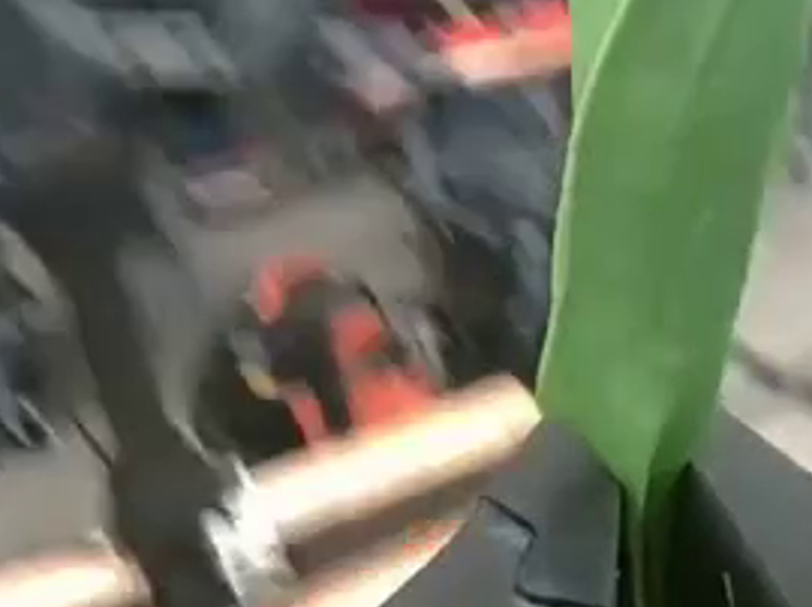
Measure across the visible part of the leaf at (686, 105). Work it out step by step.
Actual span: about 1.7 cm
Opposite edges: (590, 79), (781, 131)
Apparent span = sqrt((781 - 590)^2 + (131 - 79)^2) = 198 px
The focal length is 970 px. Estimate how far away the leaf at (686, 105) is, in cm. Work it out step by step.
Depth = focal length * actual span / apparent span = 970 * 1.7 / 198 = 8.3 cm
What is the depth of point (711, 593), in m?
0.077
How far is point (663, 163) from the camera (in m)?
0.081
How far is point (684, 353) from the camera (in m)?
0.086
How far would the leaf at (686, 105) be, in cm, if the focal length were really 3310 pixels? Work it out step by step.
Depth = focal length * actual span / apparent span = 3310 * 1.7 / 198 = 28.4 cm
